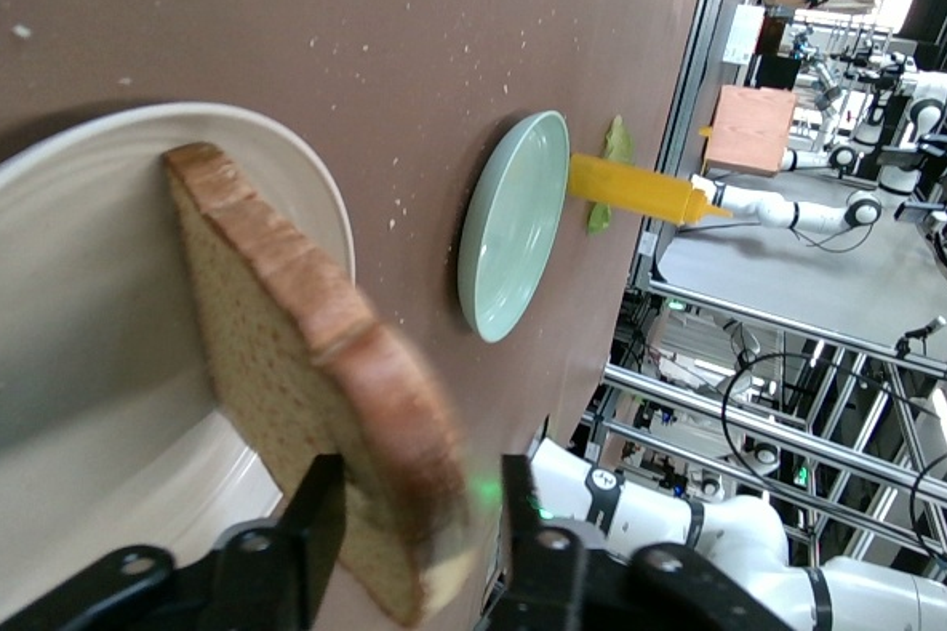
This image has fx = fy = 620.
**Question:** How far is the beige plate at (91, 446) in front of your fingers, counting only the gripper's forward direction? In m, please.
**Answer:** That'd be 0.041 m.

**Question:** can u tell if the beige plate at (91, 446) is left or right of gripper
**Answer:** That's left.

